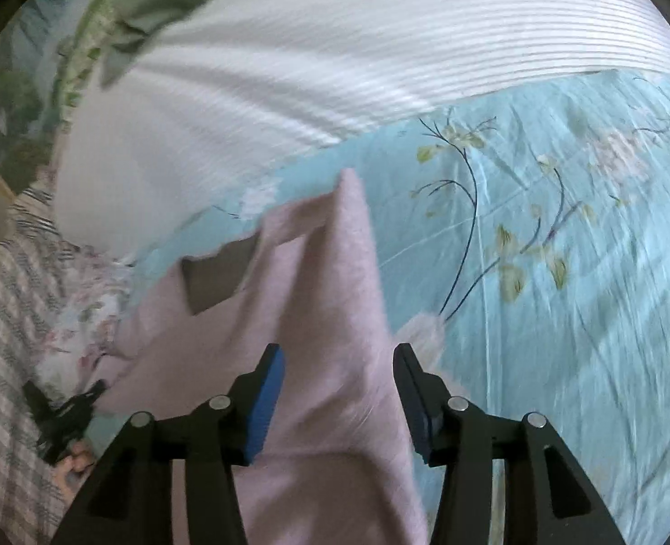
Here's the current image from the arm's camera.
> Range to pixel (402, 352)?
It's 10.3 centimeters away.
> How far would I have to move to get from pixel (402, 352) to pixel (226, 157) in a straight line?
I'd say 36.7 centimeters.
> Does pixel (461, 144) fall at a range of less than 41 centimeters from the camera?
Yep.
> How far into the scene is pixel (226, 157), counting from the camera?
Looks like 35.5 centimeters.
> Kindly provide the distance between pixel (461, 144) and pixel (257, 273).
Around 23.6 centimeters, point to point.
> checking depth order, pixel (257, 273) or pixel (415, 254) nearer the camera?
Looks like pixel (415, 254).
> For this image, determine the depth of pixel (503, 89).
Approximately 23.0 centimeters.
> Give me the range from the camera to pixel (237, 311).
Pixel (237, 311) sits about 26.1 centimeters away.
